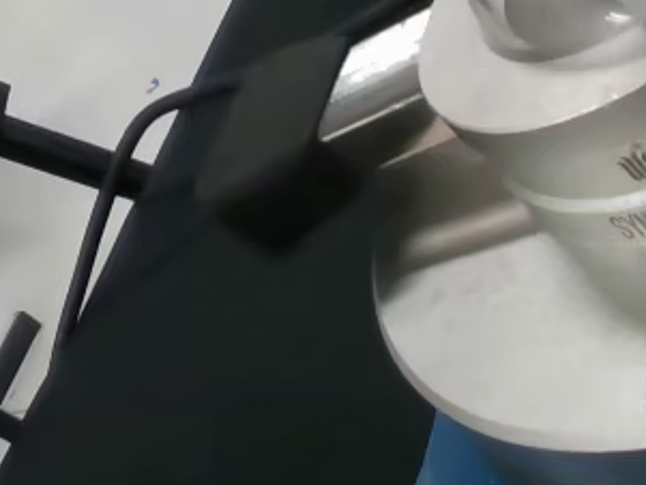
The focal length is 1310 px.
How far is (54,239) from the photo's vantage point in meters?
2.771

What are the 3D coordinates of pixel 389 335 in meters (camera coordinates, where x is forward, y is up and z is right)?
(0.220, -0.016, 0.011)

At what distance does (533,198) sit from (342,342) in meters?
0.211

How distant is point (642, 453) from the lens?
169 mm

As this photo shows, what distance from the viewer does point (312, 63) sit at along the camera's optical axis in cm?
24.7

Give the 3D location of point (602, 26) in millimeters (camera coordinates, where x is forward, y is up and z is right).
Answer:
(175, 29, 37)

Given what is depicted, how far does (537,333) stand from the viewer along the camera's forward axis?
194mm

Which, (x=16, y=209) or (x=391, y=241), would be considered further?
(x=16, y=209)

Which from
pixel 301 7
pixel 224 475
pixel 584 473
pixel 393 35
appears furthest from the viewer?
pixel 301 7

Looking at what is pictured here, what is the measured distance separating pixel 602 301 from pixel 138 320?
346 mm

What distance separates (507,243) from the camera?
21.2cm

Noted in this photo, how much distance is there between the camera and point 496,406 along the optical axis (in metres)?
0.191

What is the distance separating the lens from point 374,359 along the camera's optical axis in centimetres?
38.7

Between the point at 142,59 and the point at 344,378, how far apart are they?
261.8 cm

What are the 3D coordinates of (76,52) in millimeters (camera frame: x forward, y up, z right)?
(3301, 480, -621)

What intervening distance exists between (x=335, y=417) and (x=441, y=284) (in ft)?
0.561

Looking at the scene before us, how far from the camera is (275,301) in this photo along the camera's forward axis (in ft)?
1.471

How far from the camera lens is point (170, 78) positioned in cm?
273.1

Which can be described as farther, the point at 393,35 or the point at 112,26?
the point at 112,26

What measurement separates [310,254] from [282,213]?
21.2 centimetres

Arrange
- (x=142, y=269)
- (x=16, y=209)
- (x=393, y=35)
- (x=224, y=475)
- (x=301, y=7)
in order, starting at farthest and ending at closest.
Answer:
(x=16, y=209) > (x=301, y=7) > (x=142, y=269) > (x=224, y=475) > (x=393, y=35)

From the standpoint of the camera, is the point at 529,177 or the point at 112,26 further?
the point at 112,26

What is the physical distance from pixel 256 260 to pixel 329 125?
0.248 meters
